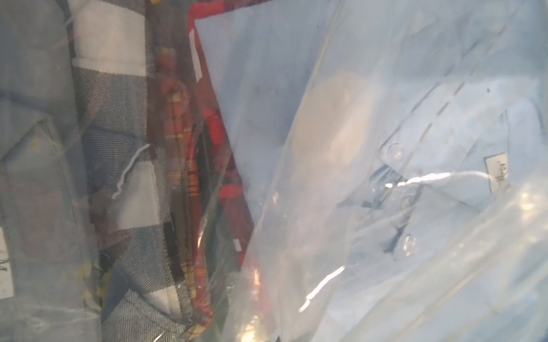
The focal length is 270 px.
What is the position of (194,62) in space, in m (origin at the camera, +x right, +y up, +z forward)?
(-0.043, 0.056, 0.166)

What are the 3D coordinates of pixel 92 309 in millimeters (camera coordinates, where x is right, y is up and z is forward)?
(-94, -68, 149)

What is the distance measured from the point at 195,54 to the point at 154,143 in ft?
0.175

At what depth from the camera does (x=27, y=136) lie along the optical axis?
144 millimetres

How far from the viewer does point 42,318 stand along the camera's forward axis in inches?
5.67

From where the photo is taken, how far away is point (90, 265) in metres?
0.150

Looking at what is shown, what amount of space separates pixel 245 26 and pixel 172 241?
121 mm

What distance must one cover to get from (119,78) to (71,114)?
29 millimetres

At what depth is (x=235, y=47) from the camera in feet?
0.529

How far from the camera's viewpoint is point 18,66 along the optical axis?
0.147 meters

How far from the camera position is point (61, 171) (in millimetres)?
149

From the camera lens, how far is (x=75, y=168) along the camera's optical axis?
0.499ft

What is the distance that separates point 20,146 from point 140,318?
9.8 centimetres

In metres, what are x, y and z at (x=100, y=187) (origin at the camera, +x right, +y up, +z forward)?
(-0.090, -0.009, 0.155)

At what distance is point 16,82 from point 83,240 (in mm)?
75

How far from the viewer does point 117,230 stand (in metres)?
0.157

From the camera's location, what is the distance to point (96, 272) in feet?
0.497

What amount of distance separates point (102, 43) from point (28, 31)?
0.030 meters
